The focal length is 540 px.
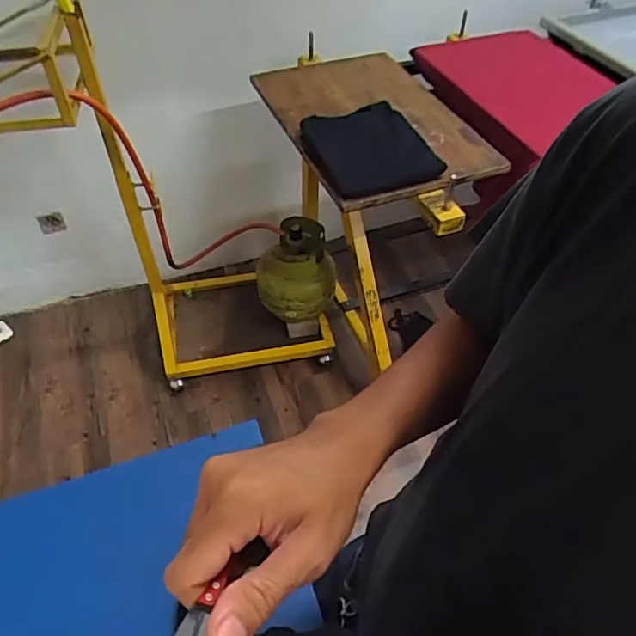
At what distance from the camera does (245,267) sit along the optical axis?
2.139 metres

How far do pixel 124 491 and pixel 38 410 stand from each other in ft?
3.938

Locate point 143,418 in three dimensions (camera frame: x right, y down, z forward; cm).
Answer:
(-55.7, 32.1, 171.7)

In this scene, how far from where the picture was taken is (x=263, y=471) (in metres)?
0.261

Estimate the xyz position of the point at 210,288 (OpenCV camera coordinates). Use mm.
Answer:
(-393, -108, 1954)

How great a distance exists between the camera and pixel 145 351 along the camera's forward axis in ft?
6.382

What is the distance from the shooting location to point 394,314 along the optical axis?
6.753 ft

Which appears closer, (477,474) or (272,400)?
(477,474)

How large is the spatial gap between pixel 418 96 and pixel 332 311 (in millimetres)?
827

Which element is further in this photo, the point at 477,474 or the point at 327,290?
the point at 327,290

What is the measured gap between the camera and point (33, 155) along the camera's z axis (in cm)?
145.9

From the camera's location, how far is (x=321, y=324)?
1.828 metres

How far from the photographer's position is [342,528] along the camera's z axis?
0.869ft

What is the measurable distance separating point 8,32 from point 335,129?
0.801 metres

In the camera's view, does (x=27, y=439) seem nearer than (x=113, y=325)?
Yes

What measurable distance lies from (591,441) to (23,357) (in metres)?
1.989

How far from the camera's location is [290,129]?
124.3 centimetres

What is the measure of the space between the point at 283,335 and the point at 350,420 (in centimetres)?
149.2

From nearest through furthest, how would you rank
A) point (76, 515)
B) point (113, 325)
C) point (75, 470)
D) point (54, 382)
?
point (76, 515) < point (75, 470) < point (54, 382) < point (113, 325)

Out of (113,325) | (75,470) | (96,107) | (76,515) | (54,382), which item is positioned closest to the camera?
(76,515)

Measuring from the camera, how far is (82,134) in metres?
1.402

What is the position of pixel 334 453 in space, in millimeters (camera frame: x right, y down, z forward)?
(9, 75, 296)

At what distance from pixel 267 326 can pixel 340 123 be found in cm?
80.1
